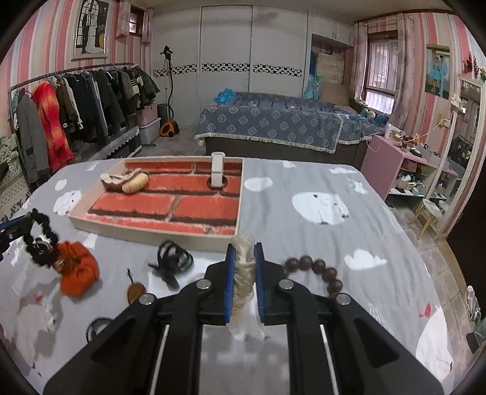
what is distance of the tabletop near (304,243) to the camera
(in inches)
The depth is 10.2 in.
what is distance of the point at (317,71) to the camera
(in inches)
The depth is 107.8 in.
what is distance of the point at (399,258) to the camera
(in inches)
The depth is 8.4 in.
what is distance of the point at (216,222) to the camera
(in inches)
The depth is 11.6 in.
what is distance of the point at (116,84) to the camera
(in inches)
The depth is 53.3 in.
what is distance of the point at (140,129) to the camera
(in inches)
The depth is 96.0 in.
